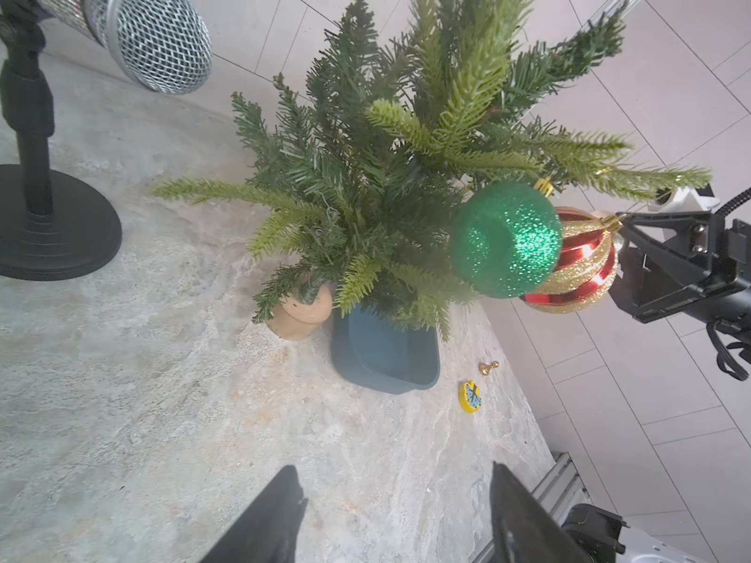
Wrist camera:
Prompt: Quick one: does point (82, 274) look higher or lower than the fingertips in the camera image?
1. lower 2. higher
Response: 2

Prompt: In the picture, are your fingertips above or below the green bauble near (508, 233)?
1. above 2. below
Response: 2

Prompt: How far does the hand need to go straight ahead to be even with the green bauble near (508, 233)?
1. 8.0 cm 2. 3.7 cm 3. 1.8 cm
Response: 1

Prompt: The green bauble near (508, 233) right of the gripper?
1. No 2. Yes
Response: 2

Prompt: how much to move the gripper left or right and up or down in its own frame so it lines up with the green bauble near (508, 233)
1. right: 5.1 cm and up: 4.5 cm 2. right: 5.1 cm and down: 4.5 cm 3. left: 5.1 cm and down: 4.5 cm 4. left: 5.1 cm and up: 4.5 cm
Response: 1

